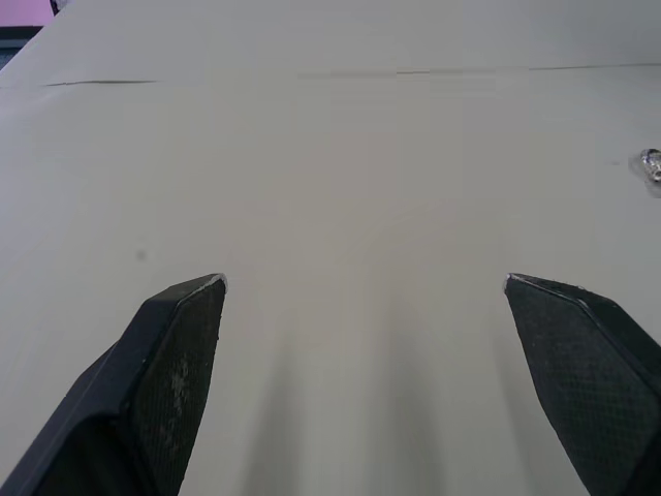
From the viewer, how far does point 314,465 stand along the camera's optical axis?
125mm

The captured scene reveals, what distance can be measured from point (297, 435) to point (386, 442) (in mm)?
28

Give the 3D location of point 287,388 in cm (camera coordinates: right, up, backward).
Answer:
(-1.4, -4.8, -14.1)

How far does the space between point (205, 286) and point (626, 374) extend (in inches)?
3.00

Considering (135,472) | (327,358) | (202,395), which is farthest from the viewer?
(327,358)

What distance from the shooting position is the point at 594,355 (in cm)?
6.7

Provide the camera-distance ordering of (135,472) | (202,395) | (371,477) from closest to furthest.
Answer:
1. (135,472)
2. (202,395)
3. (371,477)

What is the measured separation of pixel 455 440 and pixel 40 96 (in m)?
0.347

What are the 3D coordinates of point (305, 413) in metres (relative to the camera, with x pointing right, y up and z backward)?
(-0.008, -0.055, -0.135)

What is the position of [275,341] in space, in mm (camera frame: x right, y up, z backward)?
(-20, -35, -152)

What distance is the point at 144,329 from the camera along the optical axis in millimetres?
67

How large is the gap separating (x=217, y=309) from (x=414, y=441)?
77 mm

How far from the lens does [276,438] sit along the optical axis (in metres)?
0.130

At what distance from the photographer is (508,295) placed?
9.8 cm

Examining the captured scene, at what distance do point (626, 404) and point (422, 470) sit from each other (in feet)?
0.251

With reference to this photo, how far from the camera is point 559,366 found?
78 mm

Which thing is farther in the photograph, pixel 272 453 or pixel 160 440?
pixel 272 453

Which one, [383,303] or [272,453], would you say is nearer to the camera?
[272,453]

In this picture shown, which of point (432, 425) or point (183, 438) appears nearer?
point (183, 438)

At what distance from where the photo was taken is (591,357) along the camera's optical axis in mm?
68

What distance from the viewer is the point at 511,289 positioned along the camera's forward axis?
9.6 cm

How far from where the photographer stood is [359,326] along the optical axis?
6.10 inches
